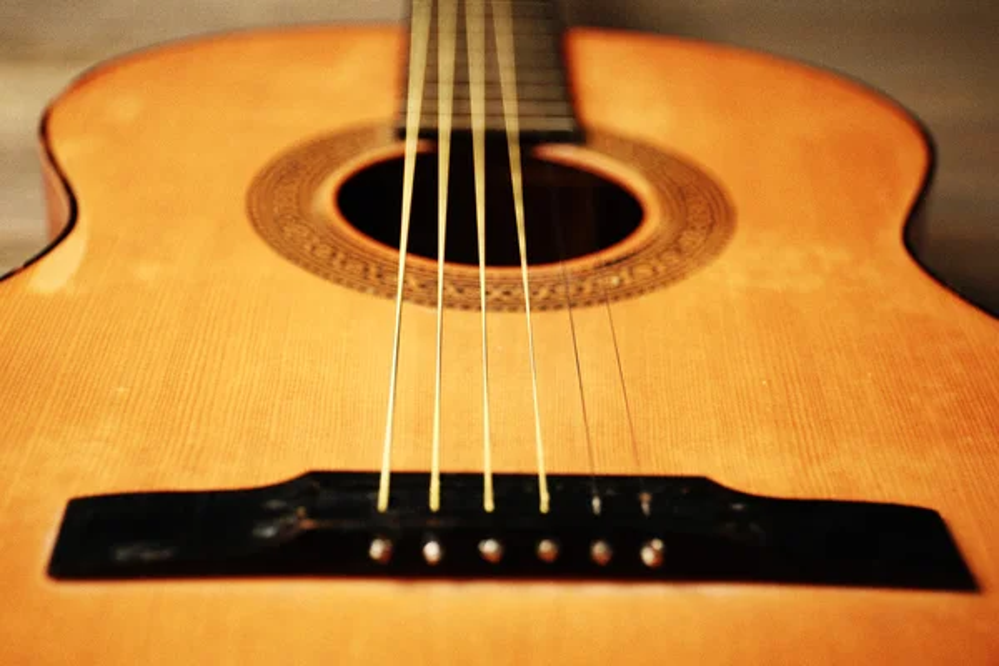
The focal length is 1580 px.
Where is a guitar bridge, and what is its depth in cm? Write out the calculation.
Position in the image: (508, 531)
Edges: (62, 525), (954, 545)
Apparent size = sqrt((954 - 62)^2 + (545 - 525)^2) = 892 px
Real size: about 17.8 cm
Distance from the camera = focal length * real size / apparent size = 1580 * 17.8 / 892 = 31.5 cm
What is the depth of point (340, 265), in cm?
39.2
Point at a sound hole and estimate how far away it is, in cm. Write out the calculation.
Position in the image: (546, 208)
Edges: (337, 202), (640, 218)
Apparent size = sqrt((640 - 337)^2 + (218 - 202)^2) = 303 px
Real size: about 8.9 cm
Distance from the camera = focal length * real size / apparent size = 1580 * 8.9 / 303 = 46.4 cm
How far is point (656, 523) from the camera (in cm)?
31.7
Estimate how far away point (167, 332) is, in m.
0.366
